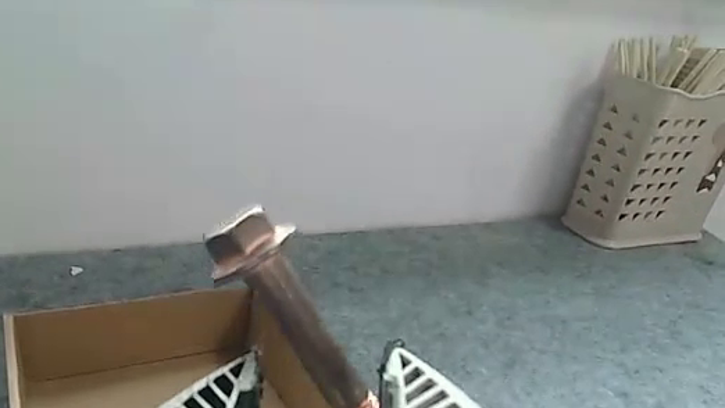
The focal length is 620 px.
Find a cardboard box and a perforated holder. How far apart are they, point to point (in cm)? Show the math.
Cardboard box: pixel (90, 368), depth ≈ 37.9 cm
Perforated holder: pixel (649, 183), depth ≈ 61.7 cm
Gap in the image plane ≈ 49.8 cm
Depth gap = 61.7 - 37.9 = 23.8 cm
Total distance = sqrt(gap in the image plane^2 + depth gap^2) = sqrt(49.8^2 + 23.8^2) = 55.2 cm
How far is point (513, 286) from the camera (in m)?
0.545
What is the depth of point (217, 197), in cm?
53.0
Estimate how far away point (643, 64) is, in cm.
61.2
